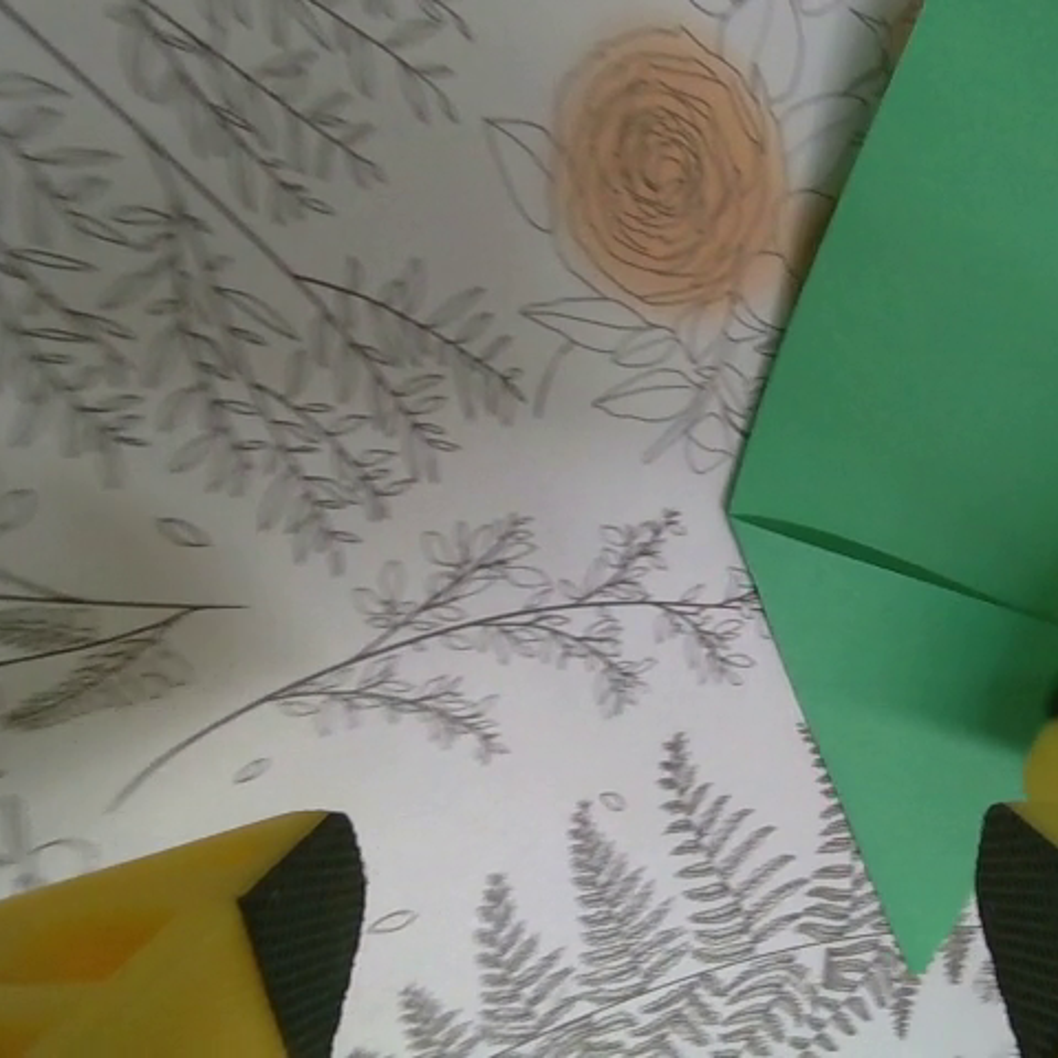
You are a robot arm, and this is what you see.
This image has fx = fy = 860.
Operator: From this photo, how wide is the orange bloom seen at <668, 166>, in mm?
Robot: It measures about 41 mm.
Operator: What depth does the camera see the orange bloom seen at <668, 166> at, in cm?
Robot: It's 12.8 cm away.
